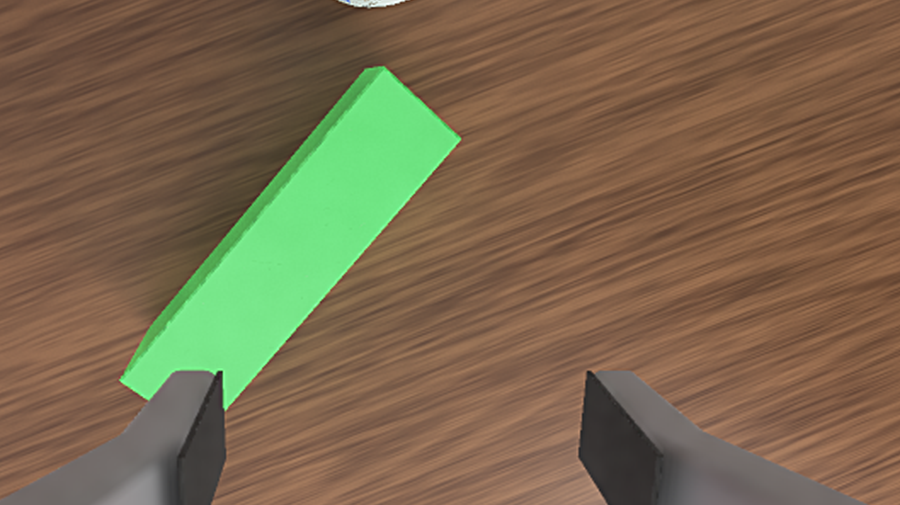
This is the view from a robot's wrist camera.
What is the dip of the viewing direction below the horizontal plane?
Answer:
73°.
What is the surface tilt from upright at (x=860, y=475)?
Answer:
90°.
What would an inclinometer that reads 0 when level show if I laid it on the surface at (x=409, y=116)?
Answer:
0°.
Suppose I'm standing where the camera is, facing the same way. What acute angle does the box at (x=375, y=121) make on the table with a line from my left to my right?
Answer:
47°.
